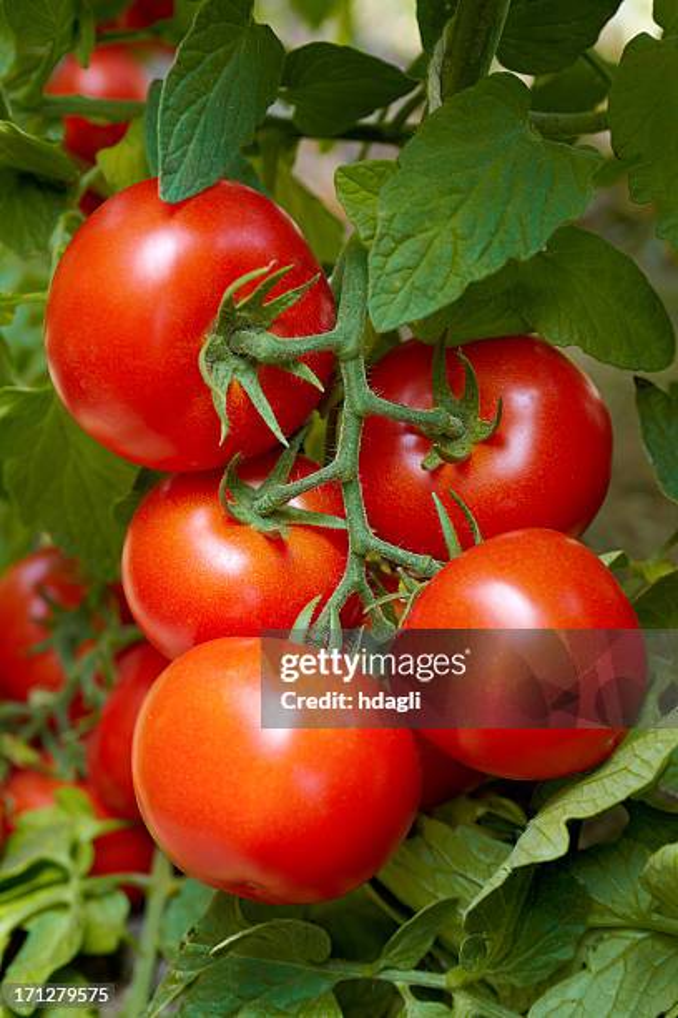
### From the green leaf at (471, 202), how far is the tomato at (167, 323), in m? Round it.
0.08 m

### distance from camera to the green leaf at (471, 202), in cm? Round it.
48 cm

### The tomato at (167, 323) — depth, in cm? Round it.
49 cm

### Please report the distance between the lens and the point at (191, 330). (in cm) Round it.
49 cm

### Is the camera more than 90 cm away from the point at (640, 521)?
no

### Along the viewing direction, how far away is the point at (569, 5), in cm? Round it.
54 cm

